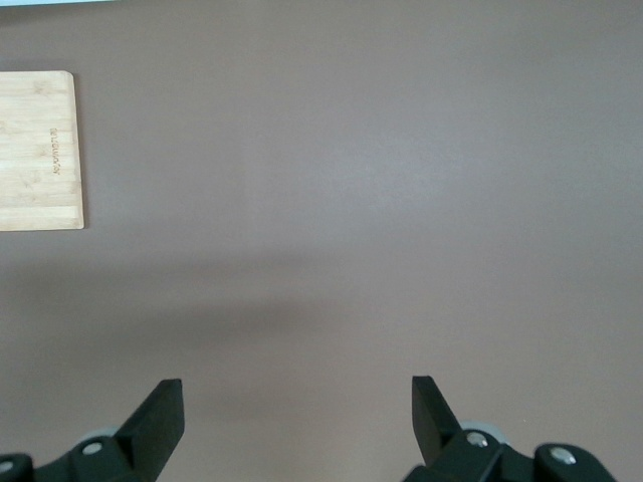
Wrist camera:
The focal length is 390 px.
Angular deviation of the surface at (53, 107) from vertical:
87°
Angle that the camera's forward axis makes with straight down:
5°
